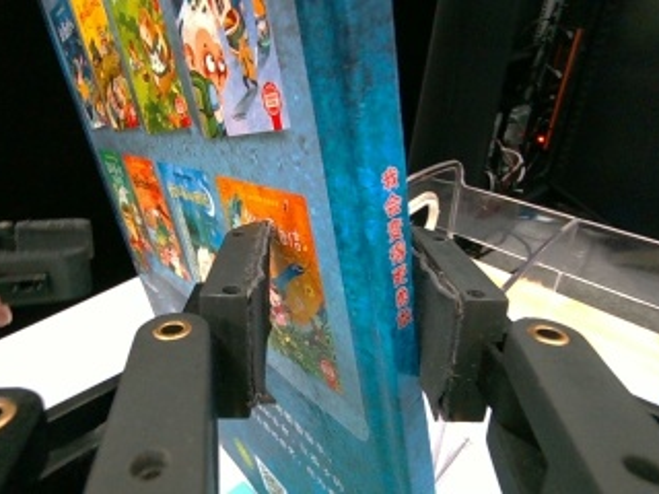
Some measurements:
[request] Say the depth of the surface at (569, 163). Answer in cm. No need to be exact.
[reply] Maybe 179 centimeters.
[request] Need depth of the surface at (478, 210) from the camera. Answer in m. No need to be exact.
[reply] The surface at (478, 210) sits about 0.32 meters away.
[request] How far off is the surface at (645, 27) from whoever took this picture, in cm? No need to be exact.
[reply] 144 centimeters or so.
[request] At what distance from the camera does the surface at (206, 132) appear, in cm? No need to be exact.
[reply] Estimated at 12 centimeters.
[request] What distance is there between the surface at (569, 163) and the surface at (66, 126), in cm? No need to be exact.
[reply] It's about 172 centimeters.
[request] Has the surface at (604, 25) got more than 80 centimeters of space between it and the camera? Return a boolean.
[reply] True
